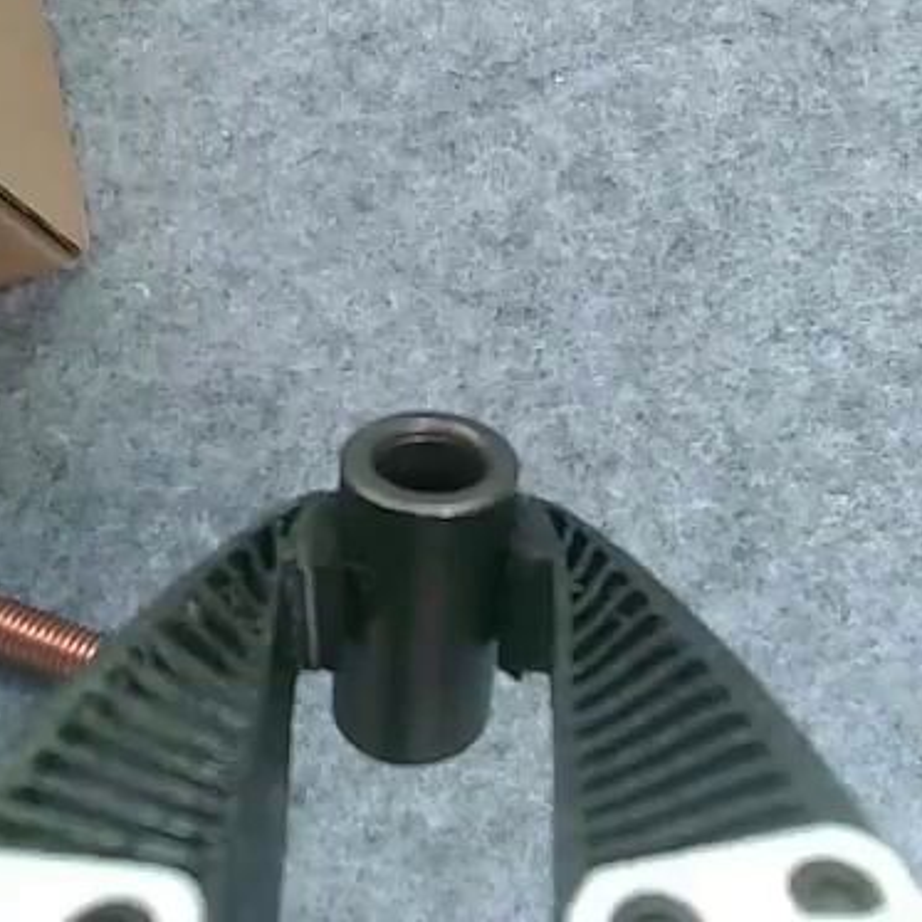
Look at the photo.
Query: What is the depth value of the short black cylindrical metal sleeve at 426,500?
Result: ~0.116 metres
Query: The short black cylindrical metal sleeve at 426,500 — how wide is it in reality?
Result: ~0.016 metres
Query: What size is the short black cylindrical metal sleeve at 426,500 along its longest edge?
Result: ~0.040 metres
